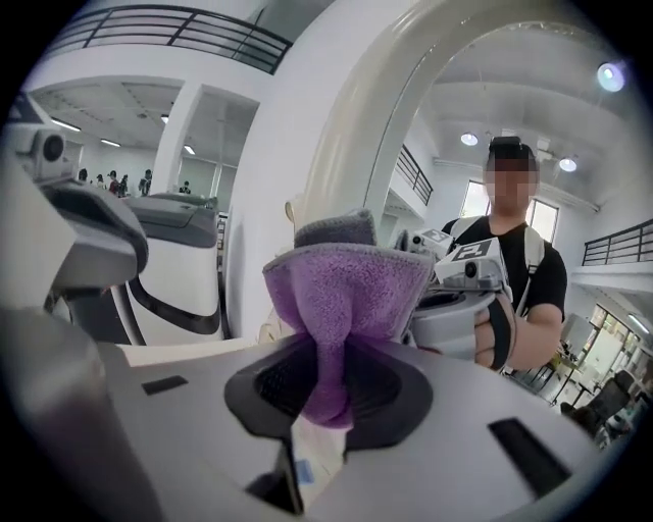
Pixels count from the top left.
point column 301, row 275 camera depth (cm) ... 10
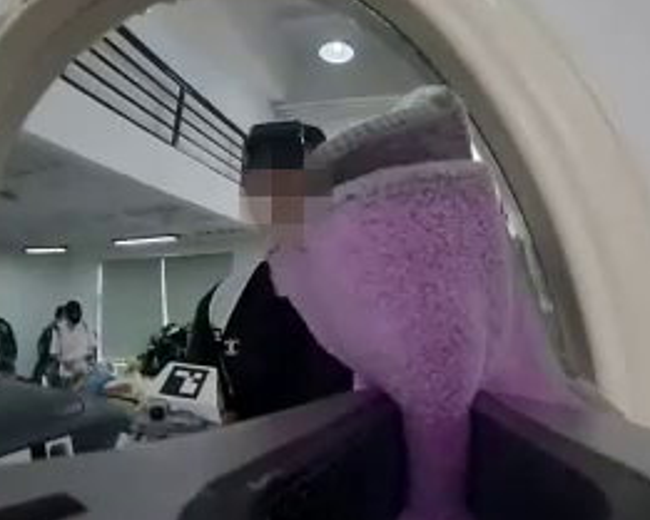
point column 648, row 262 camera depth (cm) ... 10
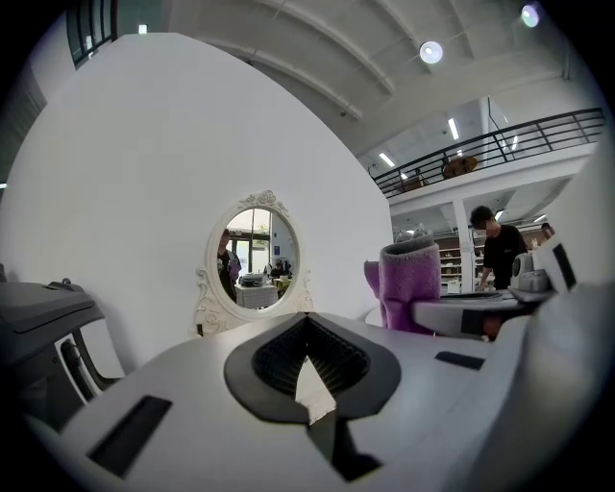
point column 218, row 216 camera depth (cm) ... 62
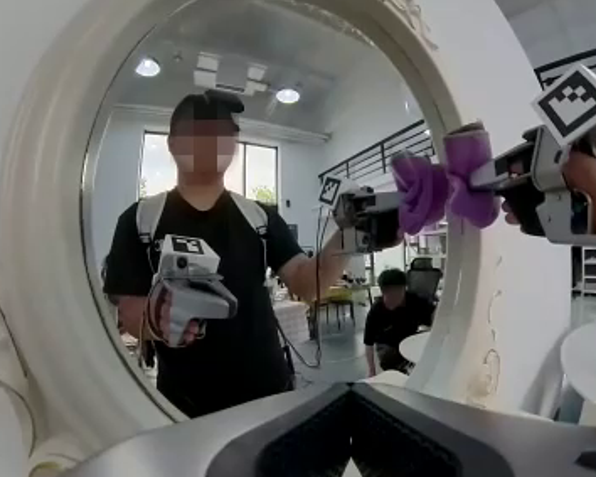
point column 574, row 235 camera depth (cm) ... 14
